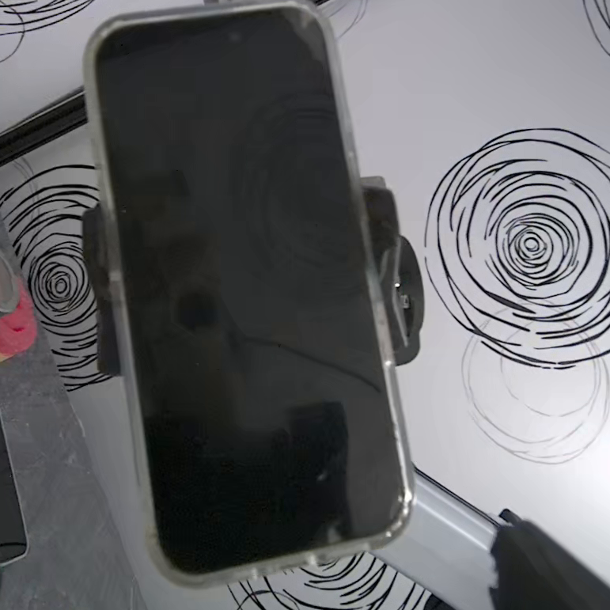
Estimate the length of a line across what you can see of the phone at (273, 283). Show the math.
Physical size ≈ 7.7 cm
Edge pixels: (114, 309), (374, 267)
Size in pixels = √((374 − 114)² + (309 − 267)²) = 263 px
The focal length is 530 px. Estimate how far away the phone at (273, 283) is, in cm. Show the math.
Distance = focal length × physical size / size in pixels = 530 × 7.7 / 263 = 15.5 cm
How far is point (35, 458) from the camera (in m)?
0.586
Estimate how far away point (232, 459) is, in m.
0.150
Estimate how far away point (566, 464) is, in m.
0.712
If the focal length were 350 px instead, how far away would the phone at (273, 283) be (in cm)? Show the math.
Distance = focal length × physical size / size in pixels = 350 × 7.7 / 263 = 10.2 cm
